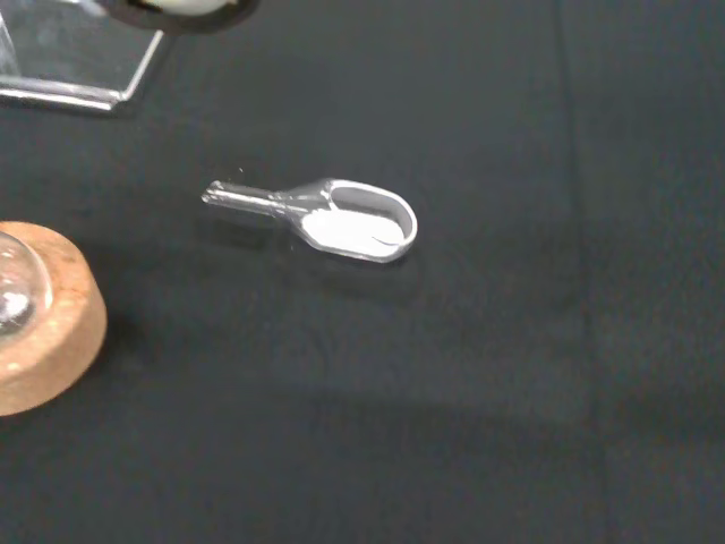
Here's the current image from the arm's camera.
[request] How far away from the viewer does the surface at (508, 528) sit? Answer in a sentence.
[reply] From the lens, the surface at (508, 528) is about 26.9 cm away.
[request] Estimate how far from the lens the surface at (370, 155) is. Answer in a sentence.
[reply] Along the camera's viewing axis, the surface at (370, 155) is 37.8 cm out.
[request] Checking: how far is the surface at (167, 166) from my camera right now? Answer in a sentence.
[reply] The surface at (167, 166) has a depth from the camera of 36.1 cm.
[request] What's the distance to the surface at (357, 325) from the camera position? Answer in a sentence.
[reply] The surface at (357, 325) is at a depth of 31.5 cm.
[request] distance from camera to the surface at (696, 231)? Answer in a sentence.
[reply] The surface at (696, 231) appears at a camera distance of 36.5 cm.
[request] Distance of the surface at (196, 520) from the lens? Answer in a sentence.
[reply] In camera coordinates, the surface at (196, 520) has a depth of 26.1 cm.
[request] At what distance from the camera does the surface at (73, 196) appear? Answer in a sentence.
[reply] From the lens, the surface at (73, 196) is about 34.4 cm away.
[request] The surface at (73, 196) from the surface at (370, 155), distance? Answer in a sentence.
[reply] From the surface at (73, 196) to the surface at (370, 155) it is 15.3 cm.
